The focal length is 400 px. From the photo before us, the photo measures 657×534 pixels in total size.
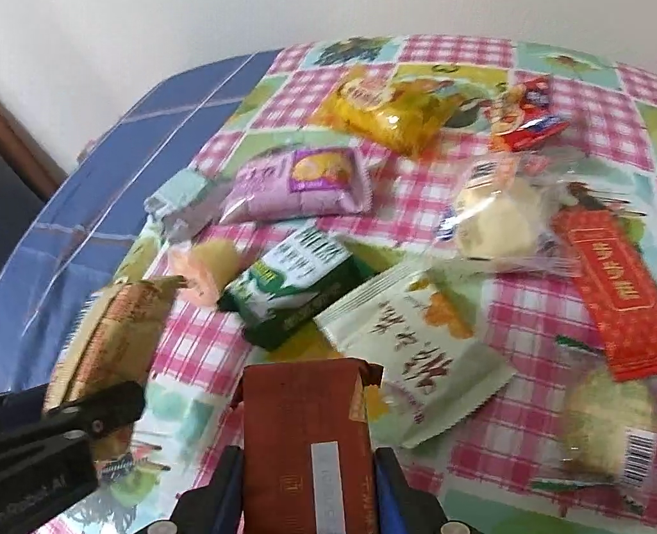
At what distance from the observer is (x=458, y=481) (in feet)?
0.495

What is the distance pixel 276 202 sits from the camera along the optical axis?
0.853ft

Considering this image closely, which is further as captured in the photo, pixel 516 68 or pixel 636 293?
pixel 516 68

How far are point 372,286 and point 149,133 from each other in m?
0.433

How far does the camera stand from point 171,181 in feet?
1.062

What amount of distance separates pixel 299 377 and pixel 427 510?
61 mm

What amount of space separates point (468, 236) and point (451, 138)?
14.2 centimetres

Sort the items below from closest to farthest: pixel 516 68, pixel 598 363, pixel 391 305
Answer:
pixel 598 363
pixel 391 305
pixel 516 68

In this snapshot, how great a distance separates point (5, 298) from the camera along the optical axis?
1.220ft

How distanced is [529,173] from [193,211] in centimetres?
23.6

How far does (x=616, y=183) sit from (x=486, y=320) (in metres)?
0.166

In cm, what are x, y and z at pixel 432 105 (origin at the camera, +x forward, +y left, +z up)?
(27.2, -7.8, 12.4)

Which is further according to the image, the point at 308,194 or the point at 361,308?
the point at 308,194

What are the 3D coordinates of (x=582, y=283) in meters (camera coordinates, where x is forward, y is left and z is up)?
(0.174, -0.132, -0.002)

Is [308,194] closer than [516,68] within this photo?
Yes

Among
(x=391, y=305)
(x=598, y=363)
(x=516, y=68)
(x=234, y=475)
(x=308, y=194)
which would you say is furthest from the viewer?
(x=516, y=68)

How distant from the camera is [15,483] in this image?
6.6cm

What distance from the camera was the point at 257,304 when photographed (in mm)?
209

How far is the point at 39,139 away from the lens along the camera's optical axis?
3.609 ft

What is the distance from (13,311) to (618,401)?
0.535 meters

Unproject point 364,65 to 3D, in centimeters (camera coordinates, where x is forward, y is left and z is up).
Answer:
(40.7, -4.3, 23.3)

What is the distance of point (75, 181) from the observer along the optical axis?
485mm

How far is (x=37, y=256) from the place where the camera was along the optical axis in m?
0.393
